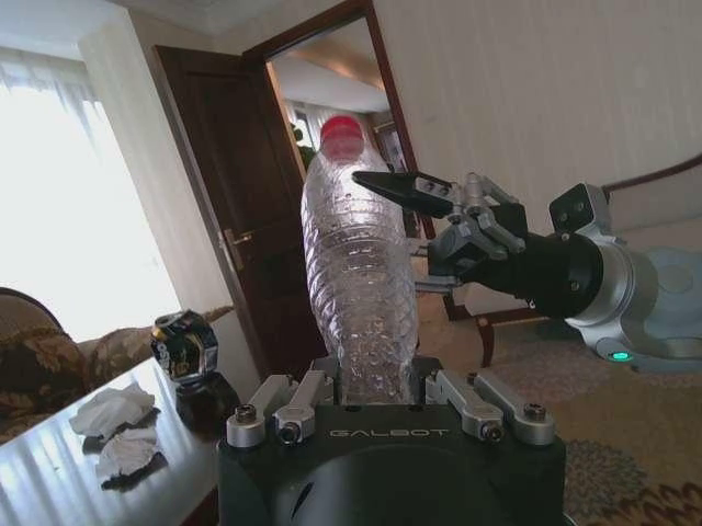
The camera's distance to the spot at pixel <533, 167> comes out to 232 centimeters.
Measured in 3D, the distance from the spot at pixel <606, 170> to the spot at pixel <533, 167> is 35 centimeters.
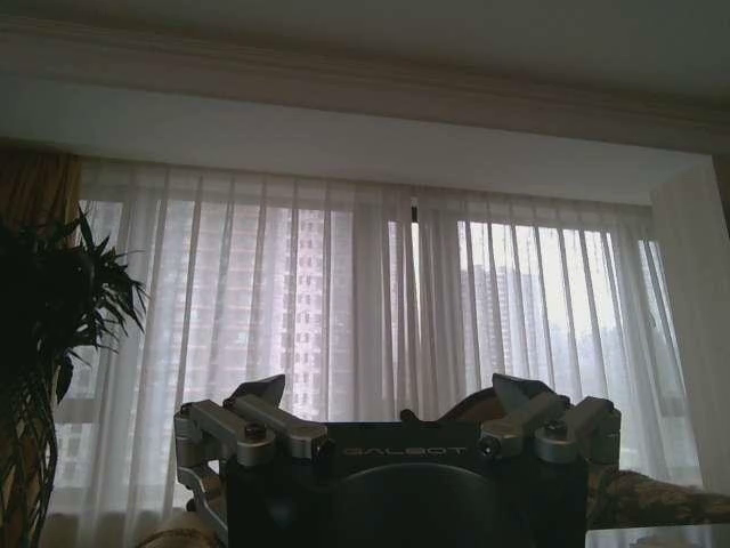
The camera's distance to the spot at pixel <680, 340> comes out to 241 centimeters.
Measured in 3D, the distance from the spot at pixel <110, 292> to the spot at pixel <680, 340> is 286 centimeters.
